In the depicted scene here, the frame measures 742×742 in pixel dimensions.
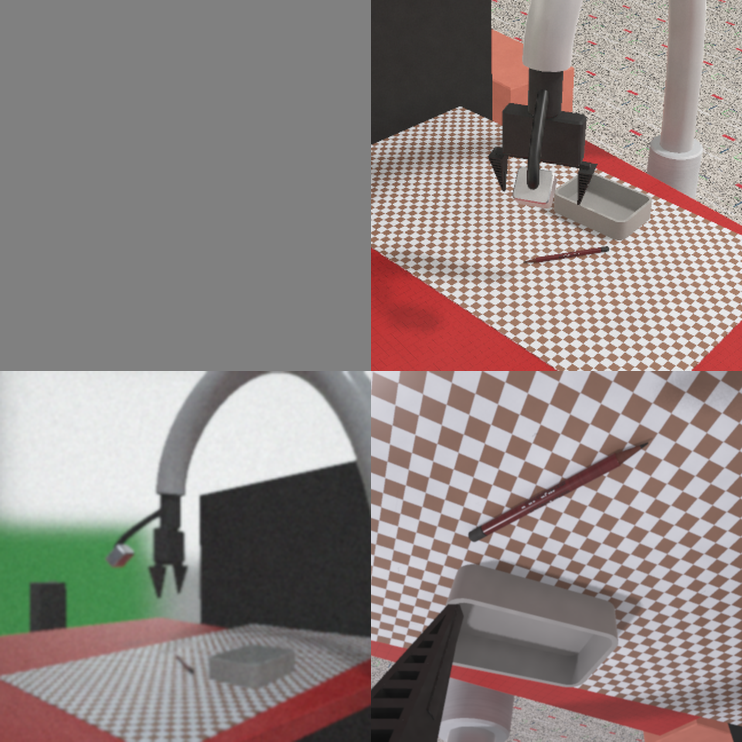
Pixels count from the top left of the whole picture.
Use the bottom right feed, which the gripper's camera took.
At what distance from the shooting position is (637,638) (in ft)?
1.025

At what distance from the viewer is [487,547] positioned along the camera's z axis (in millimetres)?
242

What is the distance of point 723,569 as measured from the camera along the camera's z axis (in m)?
0.249

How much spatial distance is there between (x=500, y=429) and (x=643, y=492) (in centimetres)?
8.9

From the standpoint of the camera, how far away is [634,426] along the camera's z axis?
0.589ft

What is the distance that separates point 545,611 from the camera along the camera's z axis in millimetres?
246

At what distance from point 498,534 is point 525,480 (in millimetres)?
46

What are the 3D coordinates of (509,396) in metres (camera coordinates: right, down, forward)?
(-0.023, -0.078, 0.172)

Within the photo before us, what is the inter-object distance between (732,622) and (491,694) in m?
0.287

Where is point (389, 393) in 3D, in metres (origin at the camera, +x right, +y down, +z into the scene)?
(-0.081, -0.080, 0.174)

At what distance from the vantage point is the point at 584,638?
1.014ft

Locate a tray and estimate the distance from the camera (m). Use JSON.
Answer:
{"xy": [527, 637], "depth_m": 0.310}

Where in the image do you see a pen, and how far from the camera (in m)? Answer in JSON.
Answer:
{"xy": [554, 493], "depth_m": 0.201}

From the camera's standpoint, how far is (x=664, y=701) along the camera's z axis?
15.66 inches

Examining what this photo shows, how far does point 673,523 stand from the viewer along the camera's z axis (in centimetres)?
22.1
